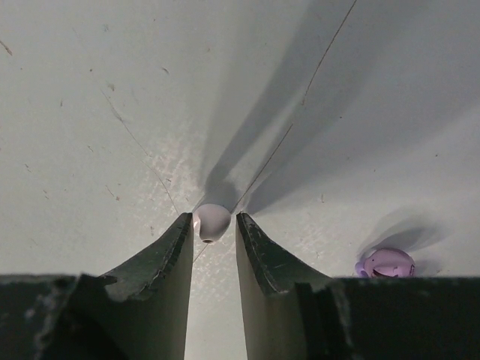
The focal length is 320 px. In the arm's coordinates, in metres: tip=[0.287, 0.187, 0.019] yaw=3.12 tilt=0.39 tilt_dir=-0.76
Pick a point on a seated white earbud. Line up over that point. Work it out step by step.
Seated white earbud: at (211, 215)
Where the gripper would land: (215, 216)
Error right in the picture ≈ -0.002 m
Error up in the picture ≈ 0.000 m
Picture right, in the arm's axes = (cos(yaw), sin(yaw)) = (cos(3.12), sin(3.12)) = (-1.000, 0.022)
Picture up, in the arm's axes = (-sin(yaw), cos(yaw)) = (-0.022, -1.000)
Move = error right × picture right + error up × picture up = -0.002 × (-1.000, 0.022) + 0.000 × (-0.022, -1.000) = (0.002, 0.000) m
Goal = tip + move = (0.287, 0.187) + (0.002, 0.000) = (0.289, 0.187) m
Distance to move = √(0.002² + 0.000²) = 0.002 m
Lined up already (within 0.02 m)? 0.002 < 0.02, so yes
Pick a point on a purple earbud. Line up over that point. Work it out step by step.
Purple earbud: at (388, 262)
Where the gripper would land: (215, 216)
Error right in the picture ≈ 0.077 m
Error up in the picture ≈ -0.006 m
Picture right, in the arm's axes = (cos(yaw), sin(yaw)) = (cos(3.12), sin(3.12)) = (-1.000, 0.022)
Picture up, in the arm's axes = (-sin(yaw), cos(yaw)) = (-0.022, -1.000)
Move = error right × picture right + error up × picture up = 0.077 × (-1.000, 0.022) + (-0.006) × (-0.022, -1.000) = (-0.077, 0.008) m
Goal = tip + move = (0.287, 0.187) + (-0.077, 0.008) = (0.210, 0.195) m
Distance to move = √((-0.077)² + 0.008²) = 0.077 m
Lined up already (within 0.02 m)? 0.077 ≥ 0.02, so no
